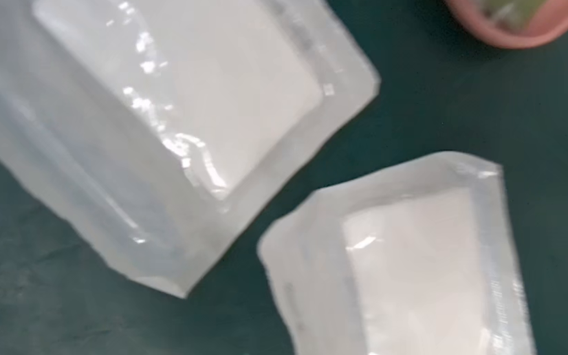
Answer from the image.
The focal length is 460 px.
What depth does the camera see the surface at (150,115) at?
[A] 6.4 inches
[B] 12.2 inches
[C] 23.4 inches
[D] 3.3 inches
[A] 6.4 inches
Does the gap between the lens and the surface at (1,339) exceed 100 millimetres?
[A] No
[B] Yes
[B] Yes
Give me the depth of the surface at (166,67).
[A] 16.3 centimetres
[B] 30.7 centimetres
[A] 16.3 centimetres
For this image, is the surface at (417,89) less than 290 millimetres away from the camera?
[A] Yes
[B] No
[A] Yes
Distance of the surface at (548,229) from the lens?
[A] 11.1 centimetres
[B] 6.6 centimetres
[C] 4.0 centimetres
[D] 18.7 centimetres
[D] 18.7 centimetres
